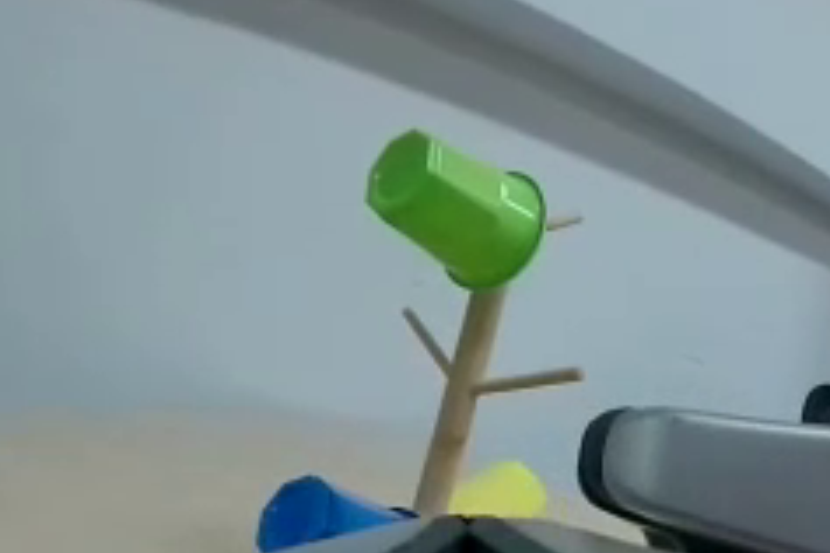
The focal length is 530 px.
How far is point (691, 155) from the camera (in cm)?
113.5
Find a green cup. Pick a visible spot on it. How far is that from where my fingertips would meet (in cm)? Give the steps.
Where the fingertips would meet: at (501, 491), depth ~ 11.0 cm
Green cup: at (481, 218), depth ~ 25.9 cm
Ahead = object depth - fingertip depth = 25.9 - 11.0 = 14.9 cm
Right of the fingertips ~ 0.0 cm
Down from the fingertips ~ -6.8 cm
Straight-line distance = sqrt(ahead**2 + right**2 + down**2) = sqrt(14.9**2 + 0.0**2 + (-6.8)**2) = 16.4 cm
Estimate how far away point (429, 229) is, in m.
0.254
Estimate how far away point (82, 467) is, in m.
0.438
